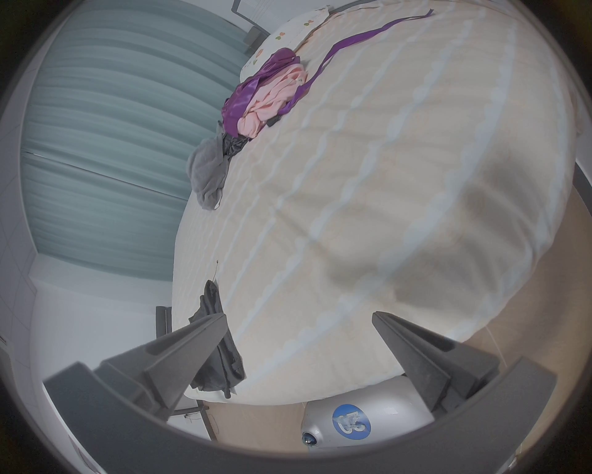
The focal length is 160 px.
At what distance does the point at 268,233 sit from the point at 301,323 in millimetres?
130

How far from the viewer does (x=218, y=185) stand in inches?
17.90

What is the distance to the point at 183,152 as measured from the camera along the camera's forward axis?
3.956ft

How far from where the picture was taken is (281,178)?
235 millimetres

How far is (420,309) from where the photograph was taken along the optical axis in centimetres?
8.9

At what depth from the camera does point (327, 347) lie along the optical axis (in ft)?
0.429

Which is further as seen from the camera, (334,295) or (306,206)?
(306,206)

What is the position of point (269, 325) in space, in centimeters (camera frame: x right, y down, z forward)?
(-3.4, 11.3, 19.0)

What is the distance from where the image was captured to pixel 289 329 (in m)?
0.165

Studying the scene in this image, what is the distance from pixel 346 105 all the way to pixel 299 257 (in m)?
0.205

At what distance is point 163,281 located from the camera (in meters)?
2.186

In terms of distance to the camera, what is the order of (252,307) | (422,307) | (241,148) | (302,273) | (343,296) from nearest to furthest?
(422,307) < (343,296) < (302,273) < (252,307) < (241,148)

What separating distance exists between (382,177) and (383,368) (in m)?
0.161

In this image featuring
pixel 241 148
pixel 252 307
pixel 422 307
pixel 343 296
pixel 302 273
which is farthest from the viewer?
pixel 241 148

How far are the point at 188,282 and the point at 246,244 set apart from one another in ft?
1.651

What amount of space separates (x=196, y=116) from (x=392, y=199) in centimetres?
167.3

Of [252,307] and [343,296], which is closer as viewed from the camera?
[343,296]

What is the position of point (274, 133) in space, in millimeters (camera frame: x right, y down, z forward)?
(-42, -210, 290)

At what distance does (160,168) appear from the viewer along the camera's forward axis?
46.52 inches

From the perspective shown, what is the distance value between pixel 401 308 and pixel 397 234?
0.055 meters

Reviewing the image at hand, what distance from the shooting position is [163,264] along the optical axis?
1958mm

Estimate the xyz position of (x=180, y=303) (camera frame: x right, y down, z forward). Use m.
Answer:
(-0.605, 0.345, 0.690)

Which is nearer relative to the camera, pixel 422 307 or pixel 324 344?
pixel 422 307
